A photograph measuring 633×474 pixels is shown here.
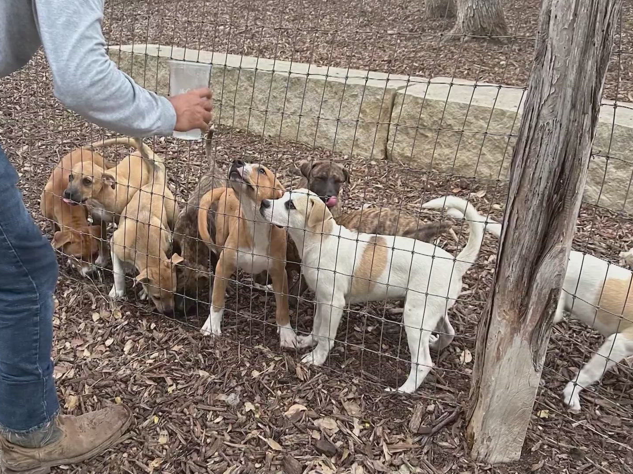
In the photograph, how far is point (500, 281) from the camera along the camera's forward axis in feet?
8.62

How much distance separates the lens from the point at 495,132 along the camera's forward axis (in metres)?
5.67

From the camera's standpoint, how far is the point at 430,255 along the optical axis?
344 centimetres

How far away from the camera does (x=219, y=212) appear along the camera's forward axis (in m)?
3.98

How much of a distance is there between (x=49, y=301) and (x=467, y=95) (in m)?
4.91

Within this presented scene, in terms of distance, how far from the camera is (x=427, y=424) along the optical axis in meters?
3.11

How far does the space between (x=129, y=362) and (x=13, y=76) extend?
6738 millimetres

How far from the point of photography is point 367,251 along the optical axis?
3544 millimetres

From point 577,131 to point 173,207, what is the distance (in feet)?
10.5

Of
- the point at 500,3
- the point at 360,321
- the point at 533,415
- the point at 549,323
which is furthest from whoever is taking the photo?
the point at 500,3

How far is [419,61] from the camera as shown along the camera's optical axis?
8477mm

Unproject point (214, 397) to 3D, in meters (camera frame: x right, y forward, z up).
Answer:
(-0.57, 3.32, -0.90)

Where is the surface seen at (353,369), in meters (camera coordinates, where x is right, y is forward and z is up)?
(0.22, 3.59, -0.79)

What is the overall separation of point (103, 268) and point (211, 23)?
6504mm

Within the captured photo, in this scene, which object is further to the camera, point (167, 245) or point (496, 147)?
point (496, 147)

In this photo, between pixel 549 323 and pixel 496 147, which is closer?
pixel 549 323

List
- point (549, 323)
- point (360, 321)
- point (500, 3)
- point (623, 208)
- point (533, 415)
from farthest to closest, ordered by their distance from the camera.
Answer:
point (500, 3), point (623, 208), point (360, 321), point (533, 415), point (549, 323)

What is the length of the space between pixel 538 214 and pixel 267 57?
6.94 m

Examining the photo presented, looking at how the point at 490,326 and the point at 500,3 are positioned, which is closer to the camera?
the point at 490,326

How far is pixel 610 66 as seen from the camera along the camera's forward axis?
705cm

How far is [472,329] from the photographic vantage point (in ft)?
13.0

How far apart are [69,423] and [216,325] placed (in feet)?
4.10

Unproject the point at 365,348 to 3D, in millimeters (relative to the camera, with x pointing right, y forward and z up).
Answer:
(282, 3481, -649)
